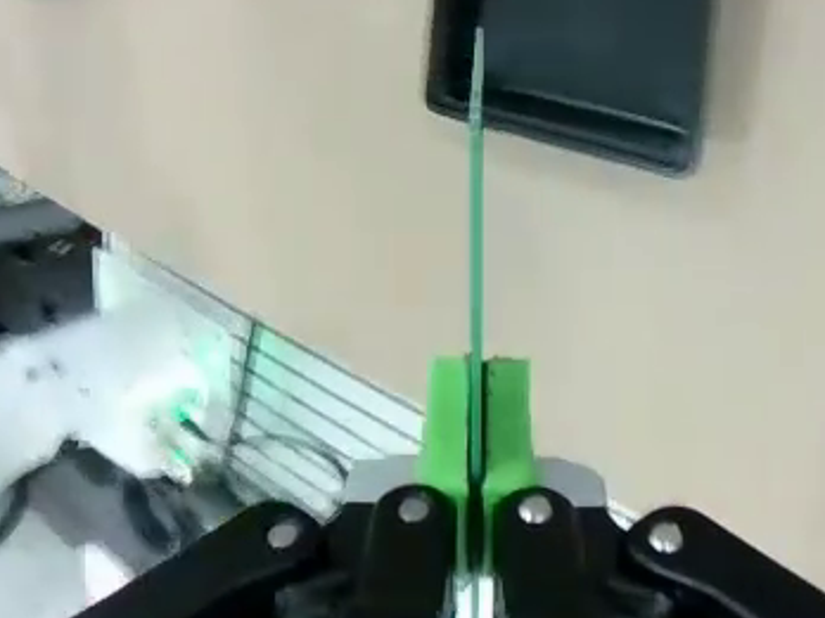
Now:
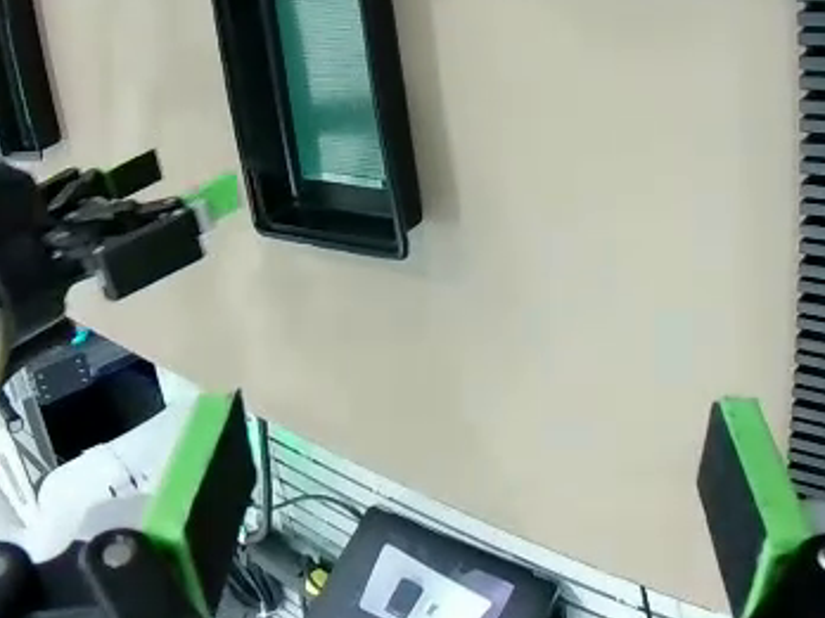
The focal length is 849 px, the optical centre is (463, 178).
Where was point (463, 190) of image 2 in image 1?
[765, 105]
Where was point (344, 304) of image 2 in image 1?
[510, 219]
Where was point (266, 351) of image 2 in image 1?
[346, 262]
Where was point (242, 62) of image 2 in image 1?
out of view
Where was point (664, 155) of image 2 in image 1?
out of view
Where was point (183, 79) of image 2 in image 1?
out of view
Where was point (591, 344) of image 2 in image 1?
out of view
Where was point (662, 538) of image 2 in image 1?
out of view
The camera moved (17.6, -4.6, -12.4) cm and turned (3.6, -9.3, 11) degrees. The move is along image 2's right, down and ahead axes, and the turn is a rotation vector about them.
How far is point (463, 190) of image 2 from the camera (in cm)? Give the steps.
In image 1: (765, 105)
Lens distortion: too large to triangulate
Depth by eye ≈ 44.5 cm
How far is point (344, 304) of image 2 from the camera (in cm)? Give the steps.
In image 1: (510, 219)
Lens distortion: small
With the camera's turn undone = (510, 219) rotated by (-3.6, 9.3, -11) degrees = (663, 251)
Shift in x = 663 - 344 = 319 px
Pixels from centre = 663 - 463 = 200 px
Depth = (focal length * move right - pixels from centre * move ahead) / shift = (849 * 17.6 - 200 * (-12.4)) / 319 = (14942.4 - (-2480)) / 319 = 17422.4 / 319 = 54.6 cm
